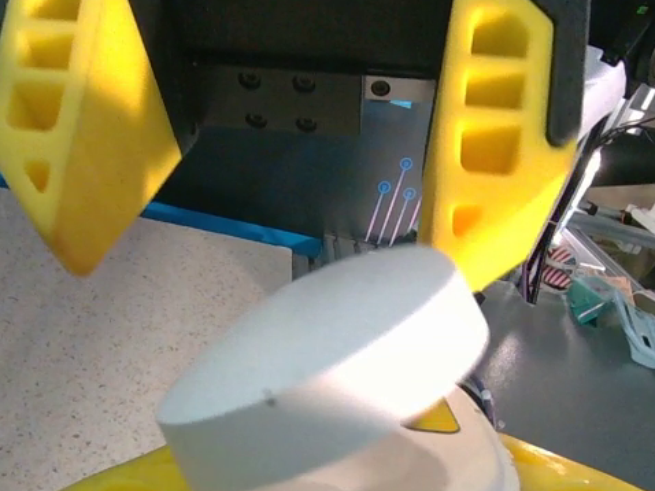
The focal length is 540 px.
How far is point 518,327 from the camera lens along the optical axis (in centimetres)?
67.1

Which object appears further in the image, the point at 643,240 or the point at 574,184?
the point at 643,240

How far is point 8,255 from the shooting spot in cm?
52.1

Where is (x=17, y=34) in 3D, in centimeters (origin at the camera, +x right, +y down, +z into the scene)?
(-6.1, -4.1, 10.8)

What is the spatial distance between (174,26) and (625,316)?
28.94 inches

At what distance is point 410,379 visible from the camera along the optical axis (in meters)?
0.05

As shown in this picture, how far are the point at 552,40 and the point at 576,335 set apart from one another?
680mm

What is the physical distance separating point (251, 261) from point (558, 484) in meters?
0.58

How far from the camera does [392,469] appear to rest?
61mm

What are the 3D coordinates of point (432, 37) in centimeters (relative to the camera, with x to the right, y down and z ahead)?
(2.7, -5.4, 14.0)

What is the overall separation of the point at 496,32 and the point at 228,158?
24.42 inches

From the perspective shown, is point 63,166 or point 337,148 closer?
point 63,166

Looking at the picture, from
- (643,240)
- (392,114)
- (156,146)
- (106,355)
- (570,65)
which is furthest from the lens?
(643,240)

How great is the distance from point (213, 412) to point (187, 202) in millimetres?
696

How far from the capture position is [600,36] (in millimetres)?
385

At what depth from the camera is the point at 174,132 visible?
0.15 meters

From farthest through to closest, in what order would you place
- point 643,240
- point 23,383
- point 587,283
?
point 643,240
point 587,283
point 23,383

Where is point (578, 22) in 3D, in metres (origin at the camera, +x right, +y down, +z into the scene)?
(0.047, -0.042, 0.100)

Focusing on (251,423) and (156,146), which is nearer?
(251,423)

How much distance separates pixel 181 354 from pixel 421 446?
16.82 inches

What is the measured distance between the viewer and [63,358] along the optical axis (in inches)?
16.70

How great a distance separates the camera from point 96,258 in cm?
11.2

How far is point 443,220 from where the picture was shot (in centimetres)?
9.2
